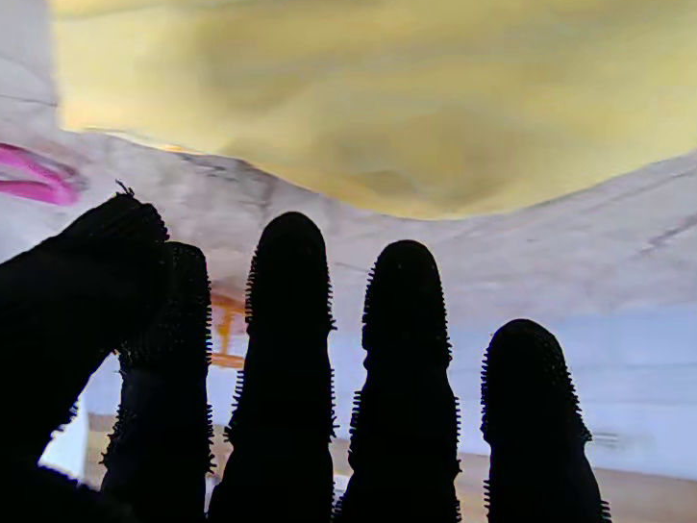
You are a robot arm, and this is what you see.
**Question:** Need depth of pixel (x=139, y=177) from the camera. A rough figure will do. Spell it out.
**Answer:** nineteen centimetres

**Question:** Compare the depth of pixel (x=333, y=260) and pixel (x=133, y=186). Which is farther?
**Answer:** pixel (x=333, y=260)

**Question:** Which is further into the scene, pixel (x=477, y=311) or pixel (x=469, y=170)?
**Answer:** pixel (x=477, y=311)

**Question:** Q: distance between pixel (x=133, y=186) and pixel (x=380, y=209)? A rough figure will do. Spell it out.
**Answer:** ten centimetres

